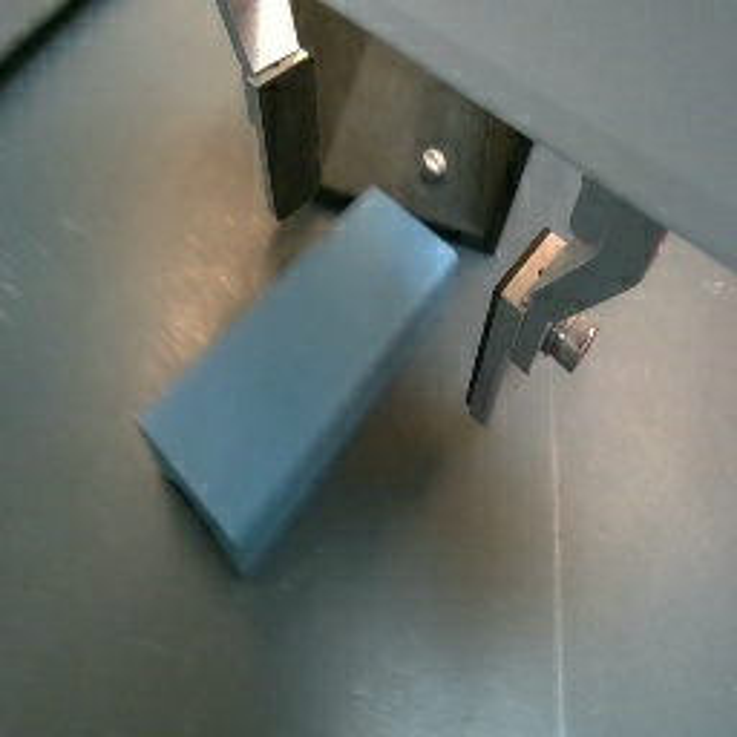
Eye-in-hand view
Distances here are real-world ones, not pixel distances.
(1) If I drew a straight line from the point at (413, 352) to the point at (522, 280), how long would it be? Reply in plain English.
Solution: Best guess: 6.1 centimetres.
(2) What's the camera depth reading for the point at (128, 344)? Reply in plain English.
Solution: The depth is 15.0 centimetres.
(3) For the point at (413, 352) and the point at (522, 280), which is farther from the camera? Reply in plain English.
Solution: It's the point at (413, 352).
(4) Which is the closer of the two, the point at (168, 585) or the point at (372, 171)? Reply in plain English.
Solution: The nearer one is the point at (168, 585).
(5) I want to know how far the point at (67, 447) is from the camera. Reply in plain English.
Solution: The camera is 13.2 centimetres from the point at (67, 447).
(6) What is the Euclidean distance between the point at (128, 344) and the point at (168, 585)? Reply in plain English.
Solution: About 6.5 centimetres apart.
